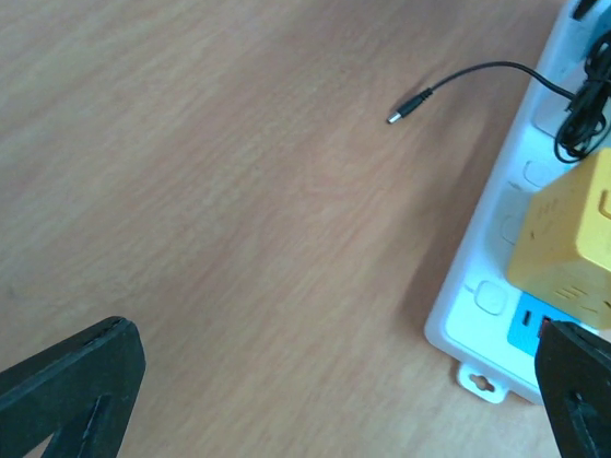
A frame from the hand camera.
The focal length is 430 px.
Between the chunky yellow cube adapter near (x=609, y=239) and the long white plastic power strip near (x=483, y=300), which has the larger pixel column number, counting from the image's left edge: the long white plastic power strip near (x=483, y=300) or the chunky yellow cube adapter near (x=609, y=239)?

the chunky yellow cube adapter

If the long white plastic power strip near (x=483, y=300) is struck on the side facing away from the chunky yellow cube adapter near (x=609, y=239), which way does it get knocked from the camera's view, right or left?

right

